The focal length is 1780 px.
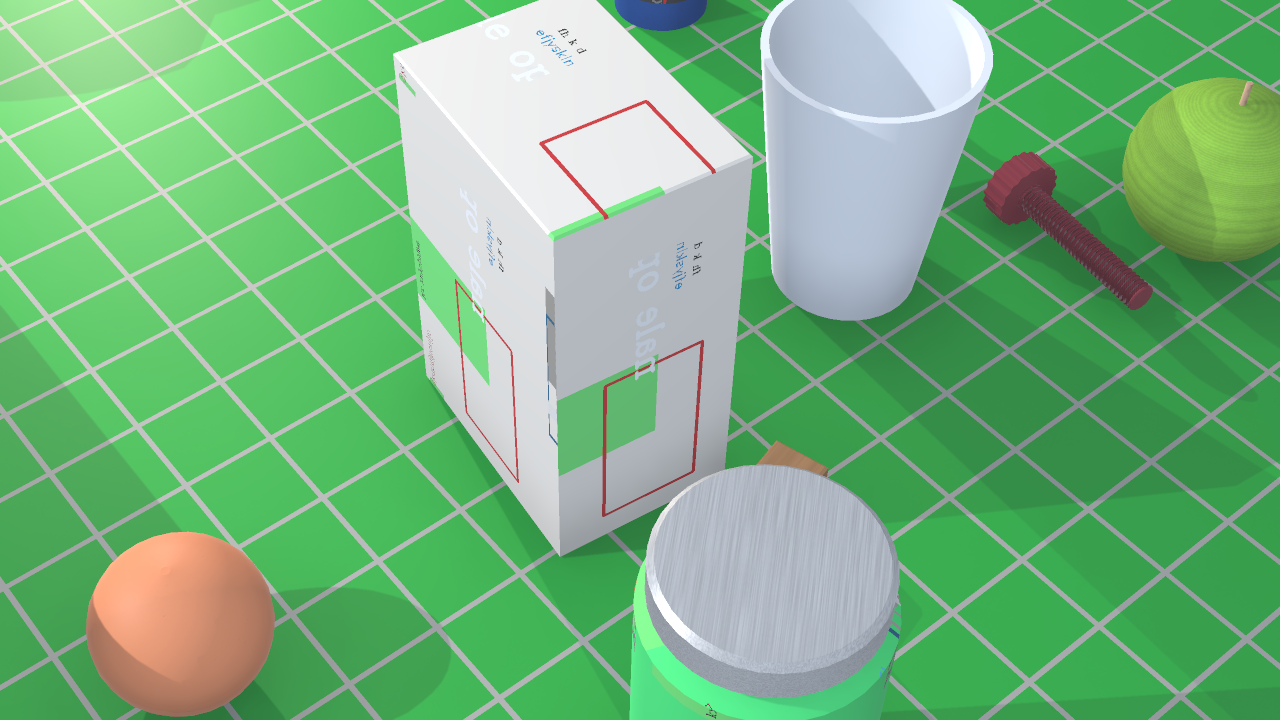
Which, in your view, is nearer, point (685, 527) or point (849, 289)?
point (685, 527)

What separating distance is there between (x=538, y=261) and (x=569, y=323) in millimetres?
23

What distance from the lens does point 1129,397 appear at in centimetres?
66.1

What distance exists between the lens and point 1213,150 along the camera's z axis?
662 mm

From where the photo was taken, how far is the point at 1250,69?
791mm

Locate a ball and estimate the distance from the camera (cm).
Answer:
(180, 624), 52.6 cm

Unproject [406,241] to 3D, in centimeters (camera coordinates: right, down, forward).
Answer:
(-9.3, -4.7, 70.7)

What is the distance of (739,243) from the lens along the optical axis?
1.785ft

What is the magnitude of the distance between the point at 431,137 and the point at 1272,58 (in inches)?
17.02

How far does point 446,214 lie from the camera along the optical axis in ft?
1.85

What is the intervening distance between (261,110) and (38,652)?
0.27m

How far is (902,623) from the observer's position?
59.2cm

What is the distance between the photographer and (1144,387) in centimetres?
66.4

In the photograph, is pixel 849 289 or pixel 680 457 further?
pixel 849 289

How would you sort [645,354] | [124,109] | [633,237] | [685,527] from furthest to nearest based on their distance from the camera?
[124,109] → [645,354] → [633,237] → [685,527]

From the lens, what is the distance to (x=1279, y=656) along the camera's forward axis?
1.925 feet

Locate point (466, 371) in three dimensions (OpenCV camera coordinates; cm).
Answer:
(-6.0, 0.4, 61.4)

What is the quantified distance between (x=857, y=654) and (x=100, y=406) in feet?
1.10

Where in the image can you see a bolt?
[1034,200]
